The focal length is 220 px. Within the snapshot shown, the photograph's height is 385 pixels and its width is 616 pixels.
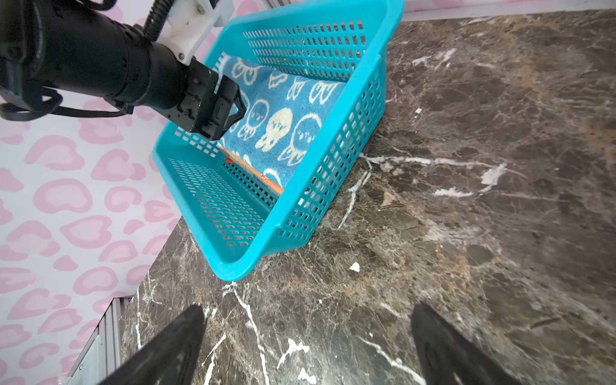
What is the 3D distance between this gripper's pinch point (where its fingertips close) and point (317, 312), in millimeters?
150

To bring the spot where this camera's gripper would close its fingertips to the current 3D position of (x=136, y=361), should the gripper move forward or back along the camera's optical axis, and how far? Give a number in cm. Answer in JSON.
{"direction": "back", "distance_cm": 3.0}

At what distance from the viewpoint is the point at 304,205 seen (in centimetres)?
20.6

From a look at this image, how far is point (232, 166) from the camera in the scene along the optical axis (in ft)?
1.341

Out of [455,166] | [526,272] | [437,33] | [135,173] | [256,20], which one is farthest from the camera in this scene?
[135,173]

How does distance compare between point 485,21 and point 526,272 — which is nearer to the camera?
point 526,272

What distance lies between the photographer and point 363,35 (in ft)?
0.696

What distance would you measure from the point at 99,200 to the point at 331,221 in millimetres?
467

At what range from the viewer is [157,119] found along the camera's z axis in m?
0.428

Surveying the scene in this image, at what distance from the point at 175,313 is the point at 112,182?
10.65 inches

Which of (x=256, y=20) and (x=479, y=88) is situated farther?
(x=256, y=20)

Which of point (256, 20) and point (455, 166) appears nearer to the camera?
point (455, 166)

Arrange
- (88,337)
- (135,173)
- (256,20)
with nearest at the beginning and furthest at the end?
(256,20)
(135,173)
(88,337)

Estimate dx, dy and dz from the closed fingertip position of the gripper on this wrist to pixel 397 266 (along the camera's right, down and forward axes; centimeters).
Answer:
(8.5, 1.4, 10.6)

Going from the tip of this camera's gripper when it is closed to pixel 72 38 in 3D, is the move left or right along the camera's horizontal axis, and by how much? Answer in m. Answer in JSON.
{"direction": "left", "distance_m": 0.147}

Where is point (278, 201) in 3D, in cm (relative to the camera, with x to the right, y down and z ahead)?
(-2.1, 0.6, 16.3)

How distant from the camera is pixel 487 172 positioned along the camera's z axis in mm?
186

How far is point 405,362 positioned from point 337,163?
0.169 metres

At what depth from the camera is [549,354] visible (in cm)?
13.6

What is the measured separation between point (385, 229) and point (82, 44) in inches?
10.63

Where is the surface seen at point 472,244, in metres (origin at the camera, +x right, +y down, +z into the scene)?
(0.134, 0.039, 0.175)

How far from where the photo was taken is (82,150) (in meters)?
0.378

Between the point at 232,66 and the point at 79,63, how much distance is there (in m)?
0.272

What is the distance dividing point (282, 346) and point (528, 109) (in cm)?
31.7

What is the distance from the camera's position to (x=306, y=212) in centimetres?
21.3

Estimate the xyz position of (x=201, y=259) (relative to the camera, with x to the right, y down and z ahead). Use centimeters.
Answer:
(-18.3, 10.8, 37.3)

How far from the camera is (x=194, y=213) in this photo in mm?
233
